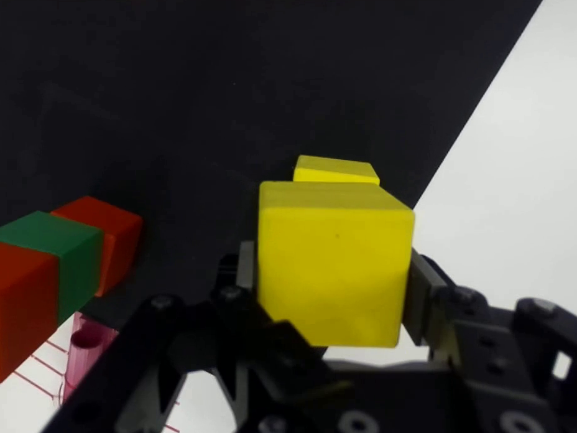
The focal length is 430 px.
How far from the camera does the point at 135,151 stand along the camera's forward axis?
0.308m

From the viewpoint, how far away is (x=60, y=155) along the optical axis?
0.313 metres

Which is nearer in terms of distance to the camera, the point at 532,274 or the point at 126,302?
the point at 532,274

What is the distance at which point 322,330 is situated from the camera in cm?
15.5

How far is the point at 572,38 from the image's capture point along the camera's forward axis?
0.270 m

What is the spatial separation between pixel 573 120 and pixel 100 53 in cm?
31.3

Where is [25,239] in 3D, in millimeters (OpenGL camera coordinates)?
(-152, -14, -232)

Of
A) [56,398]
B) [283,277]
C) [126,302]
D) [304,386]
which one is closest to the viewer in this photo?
[304,386]

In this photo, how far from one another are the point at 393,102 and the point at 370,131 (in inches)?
0.90

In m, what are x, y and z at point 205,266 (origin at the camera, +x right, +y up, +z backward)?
(-0.066, -0.040, -0.331)

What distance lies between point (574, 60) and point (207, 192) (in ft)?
0.800

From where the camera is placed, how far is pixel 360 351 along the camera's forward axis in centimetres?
34.4

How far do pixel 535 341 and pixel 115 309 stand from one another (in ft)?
1.036

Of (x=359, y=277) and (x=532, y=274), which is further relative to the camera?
(x=532, y=274)

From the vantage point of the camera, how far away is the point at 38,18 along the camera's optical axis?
286 millimetres

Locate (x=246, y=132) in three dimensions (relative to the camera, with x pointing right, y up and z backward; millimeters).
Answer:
(-30, 60, -299)

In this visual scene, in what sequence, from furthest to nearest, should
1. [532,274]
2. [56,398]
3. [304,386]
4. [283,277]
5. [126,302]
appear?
[56,398]
[126,302]
[532,274]
[283,277]
[304,386]

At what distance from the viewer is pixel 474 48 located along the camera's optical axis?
10.81 inches

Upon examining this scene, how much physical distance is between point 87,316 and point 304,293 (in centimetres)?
28.0

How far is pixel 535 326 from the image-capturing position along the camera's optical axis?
0.122 m

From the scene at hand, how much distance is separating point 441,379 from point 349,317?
0.060 m

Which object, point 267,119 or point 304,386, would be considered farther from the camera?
point 267,119

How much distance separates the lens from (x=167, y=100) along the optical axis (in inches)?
11.65
